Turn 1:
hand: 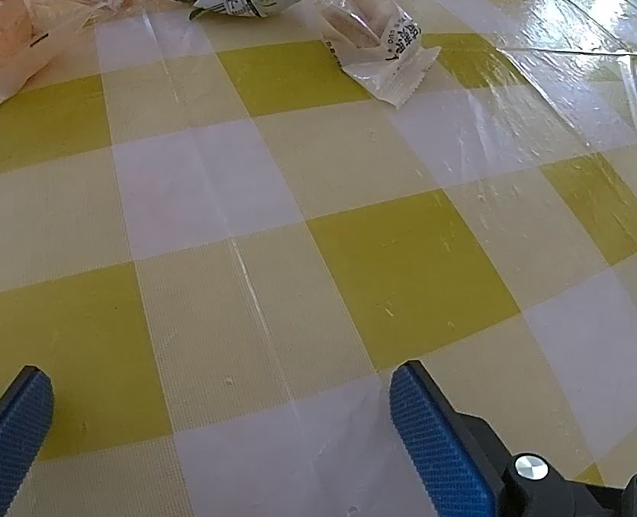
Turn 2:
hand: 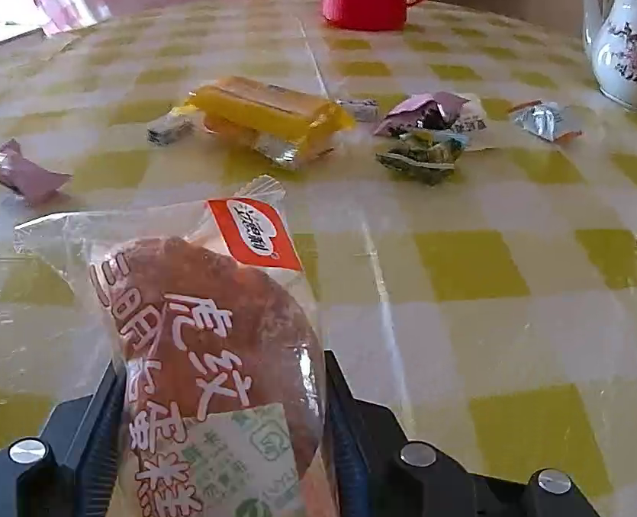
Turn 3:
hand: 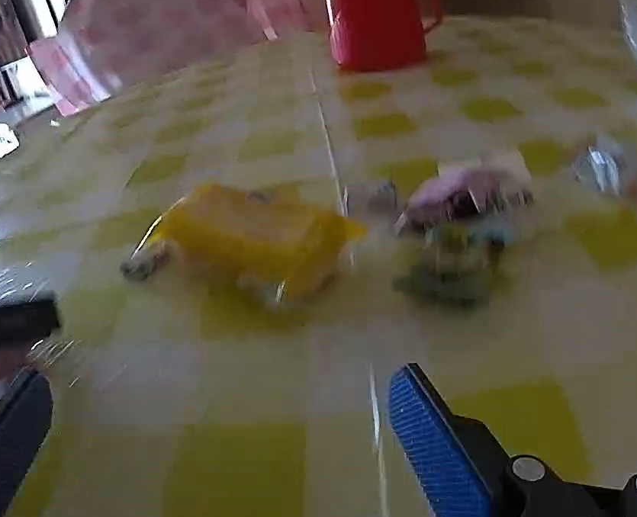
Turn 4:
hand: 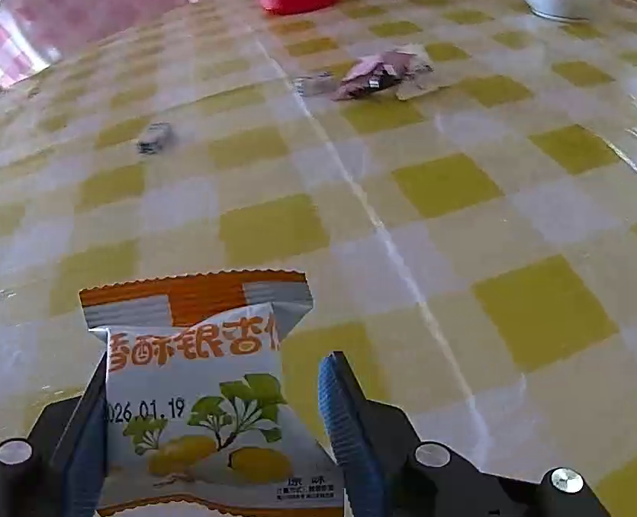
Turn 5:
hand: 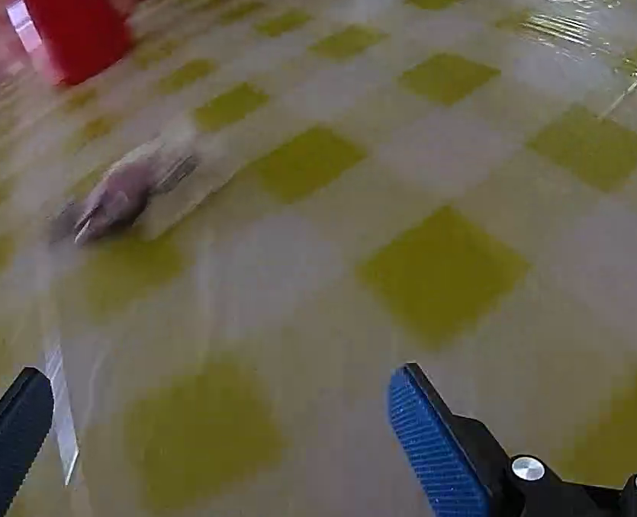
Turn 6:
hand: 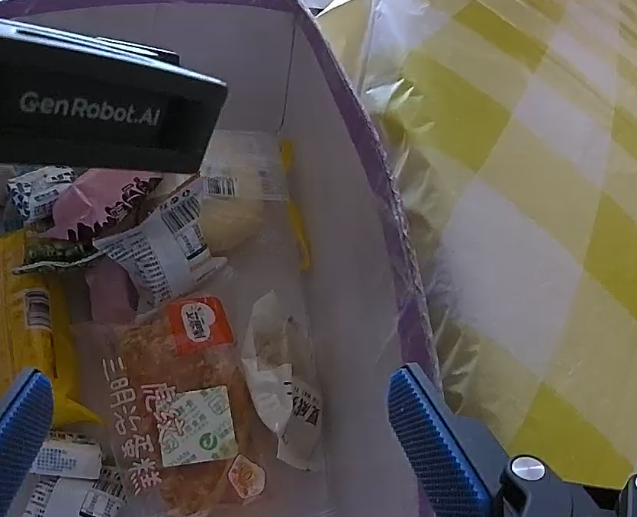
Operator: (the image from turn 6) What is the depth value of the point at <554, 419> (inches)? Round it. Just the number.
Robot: 5
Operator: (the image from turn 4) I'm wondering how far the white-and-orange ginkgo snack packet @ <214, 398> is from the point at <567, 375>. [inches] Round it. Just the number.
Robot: 6
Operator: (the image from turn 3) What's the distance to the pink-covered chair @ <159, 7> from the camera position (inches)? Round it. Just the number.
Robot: 43
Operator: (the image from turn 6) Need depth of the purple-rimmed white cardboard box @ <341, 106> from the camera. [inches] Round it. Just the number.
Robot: 8
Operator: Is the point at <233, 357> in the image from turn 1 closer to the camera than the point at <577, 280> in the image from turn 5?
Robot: Yes.
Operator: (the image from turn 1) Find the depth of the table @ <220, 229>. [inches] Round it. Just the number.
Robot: 6
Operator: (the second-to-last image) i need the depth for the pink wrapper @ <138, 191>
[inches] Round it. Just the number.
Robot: 9
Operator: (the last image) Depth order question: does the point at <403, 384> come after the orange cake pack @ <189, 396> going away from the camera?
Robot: No.
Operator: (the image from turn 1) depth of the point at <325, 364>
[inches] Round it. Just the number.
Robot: 5
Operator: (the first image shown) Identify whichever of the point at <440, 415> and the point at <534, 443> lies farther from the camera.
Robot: point at <534, 443>
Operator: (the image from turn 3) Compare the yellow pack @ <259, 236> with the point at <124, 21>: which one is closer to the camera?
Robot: yellow pack @ <259, 236>
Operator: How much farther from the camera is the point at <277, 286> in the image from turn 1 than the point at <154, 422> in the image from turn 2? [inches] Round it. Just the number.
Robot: 2
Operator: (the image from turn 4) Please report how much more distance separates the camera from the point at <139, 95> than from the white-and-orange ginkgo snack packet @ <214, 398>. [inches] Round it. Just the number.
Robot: 17
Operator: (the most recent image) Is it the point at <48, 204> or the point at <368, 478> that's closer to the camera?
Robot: point at <368, 478>
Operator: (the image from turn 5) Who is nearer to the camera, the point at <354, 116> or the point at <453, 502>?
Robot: point at <453, 502>
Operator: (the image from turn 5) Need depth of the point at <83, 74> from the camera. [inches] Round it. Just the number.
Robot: 21
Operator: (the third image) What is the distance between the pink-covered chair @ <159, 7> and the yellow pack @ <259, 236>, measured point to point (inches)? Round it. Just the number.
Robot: 45
